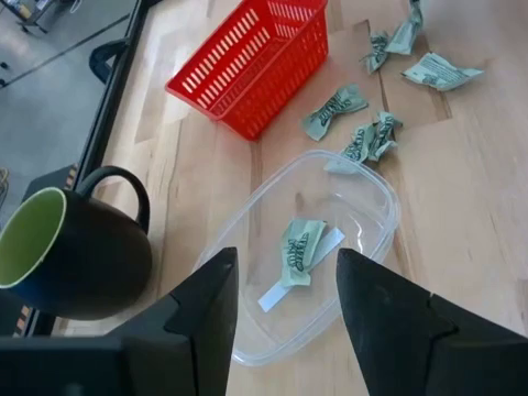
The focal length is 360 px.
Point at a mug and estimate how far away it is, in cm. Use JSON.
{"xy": [70, 257], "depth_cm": 26.0}
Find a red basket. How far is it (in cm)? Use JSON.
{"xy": [259, 56], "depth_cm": 41.3}
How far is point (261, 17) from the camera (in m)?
0.397
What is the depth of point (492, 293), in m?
0.207
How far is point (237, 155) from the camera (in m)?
0.360
